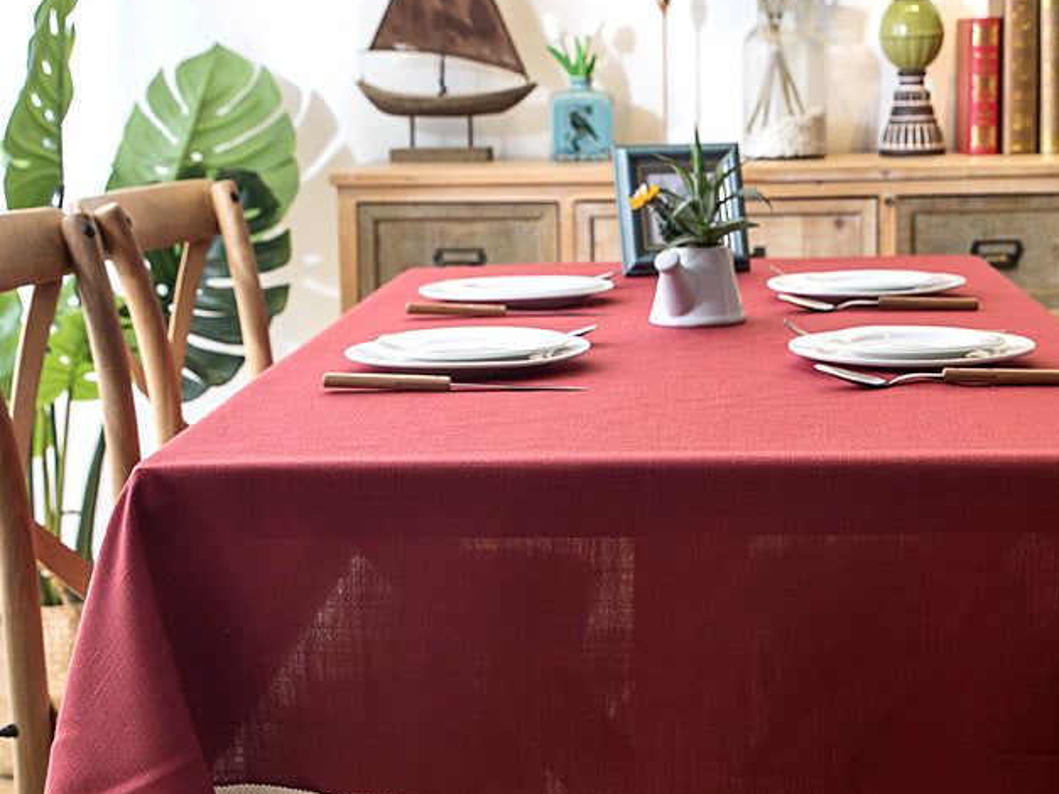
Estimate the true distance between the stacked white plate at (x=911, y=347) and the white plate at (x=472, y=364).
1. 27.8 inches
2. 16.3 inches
2
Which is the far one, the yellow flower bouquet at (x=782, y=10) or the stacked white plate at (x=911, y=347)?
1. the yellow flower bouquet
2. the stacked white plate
1
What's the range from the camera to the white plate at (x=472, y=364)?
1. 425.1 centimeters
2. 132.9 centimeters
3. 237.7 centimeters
3
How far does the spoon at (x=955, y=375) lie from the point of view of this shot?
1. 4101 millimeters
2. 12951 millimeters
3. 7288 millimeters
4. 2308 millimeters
4
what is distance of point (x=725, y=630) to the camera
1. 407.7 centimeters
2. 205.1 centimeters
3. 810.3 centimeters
2
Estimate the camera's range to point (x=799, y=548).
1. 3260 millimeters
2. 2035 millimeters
2
